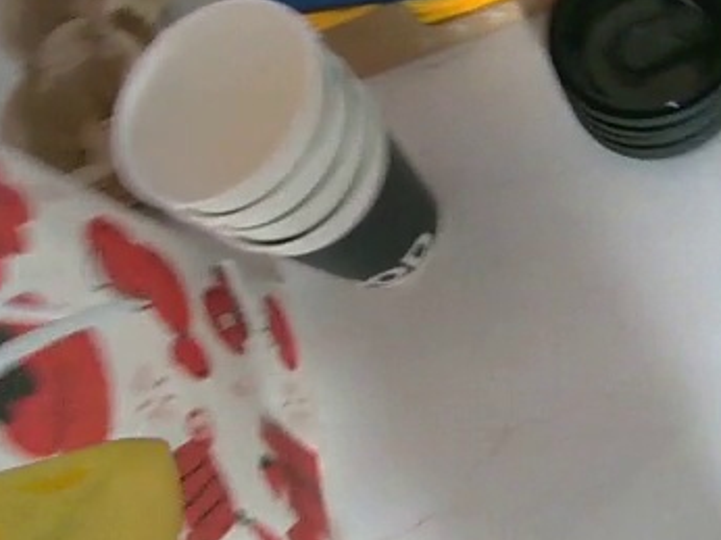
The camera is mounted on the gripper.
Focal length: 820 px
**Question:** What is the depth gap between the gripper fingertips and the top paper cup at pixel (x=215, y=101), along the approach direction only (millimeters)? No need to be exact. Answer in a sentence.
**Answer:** Depth-wise, along the approach, the top paper cup at pixel (x=215, y=101) lies in front of the fingers by 217 millimetres.

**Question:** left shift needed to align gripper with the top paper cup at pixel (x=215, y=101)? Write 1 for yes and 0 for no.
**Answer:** 1

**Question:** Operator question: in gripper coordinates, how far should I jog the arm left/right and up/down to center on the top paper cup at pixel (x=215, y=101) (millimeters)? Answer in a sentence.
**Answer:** It's 102 millimetres left and 35 millimetres down in the gripper's frame.

